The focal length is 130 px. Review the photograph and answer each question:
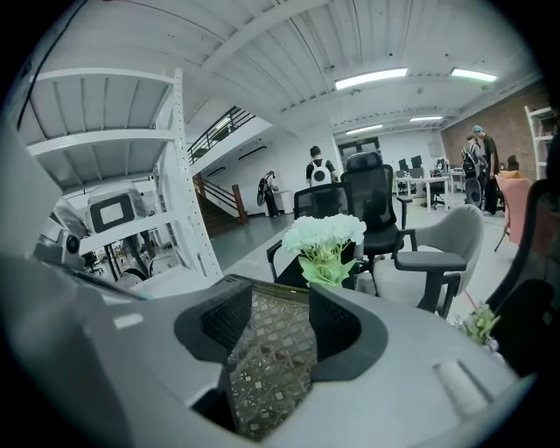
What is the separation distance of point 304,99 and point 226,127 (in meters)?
2.84

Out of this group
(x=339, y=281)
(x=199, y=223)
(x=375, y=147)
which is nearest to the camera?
(x=339, y=281)

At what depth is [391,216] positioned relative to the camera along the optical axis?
3.324 feet

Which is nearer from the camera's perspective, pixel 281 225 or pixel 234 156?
pixel 281 225

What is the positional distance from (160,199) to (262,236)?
1815 millimetres

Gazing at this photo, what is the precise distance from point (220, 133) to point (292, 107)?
281.1cm

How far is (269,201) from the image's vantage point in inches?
162.12

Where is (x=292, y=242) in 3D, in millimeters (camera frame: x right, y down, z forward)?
(20, 37, 210)

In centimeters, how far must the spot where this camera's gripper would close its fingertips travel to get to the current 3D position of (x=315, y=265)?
13.8

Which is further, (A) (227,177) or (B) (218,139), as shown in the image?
(A) (227,177)

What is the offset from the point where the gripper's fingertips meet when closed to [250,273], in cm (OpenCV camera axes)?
(-32.3, 55.7, 131.7)

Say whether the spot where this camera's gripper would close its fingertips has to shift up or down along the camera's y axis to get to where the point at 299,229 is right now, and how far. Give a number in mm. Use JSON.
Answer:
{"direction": "up", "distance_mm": 37}

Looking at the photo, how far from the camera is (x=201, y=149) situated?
4611 millimetres

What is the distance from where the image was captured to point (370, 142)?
395.4 cm

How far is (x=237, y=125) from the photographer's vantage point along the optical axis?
3.60m

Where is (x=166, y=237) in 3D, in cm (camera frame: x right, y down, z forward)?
(-339.3, 53.9, 326.0)

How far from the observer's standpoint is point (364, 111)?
9.188 ft

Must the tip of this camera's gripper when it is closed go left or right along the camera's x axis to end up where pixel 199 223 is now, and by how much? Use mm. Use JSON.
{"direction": "left", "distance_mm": 427}

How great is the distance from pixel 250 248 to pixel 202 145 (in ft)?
15.85

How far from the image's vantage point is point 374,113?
284.5 cm

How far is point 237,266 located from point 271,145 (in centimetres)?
404.5

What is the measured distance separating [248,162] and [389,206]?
4648 mm

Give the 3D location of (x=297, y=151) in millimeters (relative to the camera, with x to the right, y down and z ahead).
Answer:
(551, -2177, 3970)

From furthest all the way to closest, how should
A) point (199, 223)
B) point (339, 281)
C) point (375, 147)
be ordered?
point (375, 147) → point (199, 223) → point (339, 281)

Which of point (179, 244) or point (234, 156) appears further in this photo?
point (234, 156)

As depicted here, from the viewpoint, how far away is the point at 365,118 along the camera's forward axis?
3181 mm

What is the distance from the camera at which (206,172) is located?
5265mm
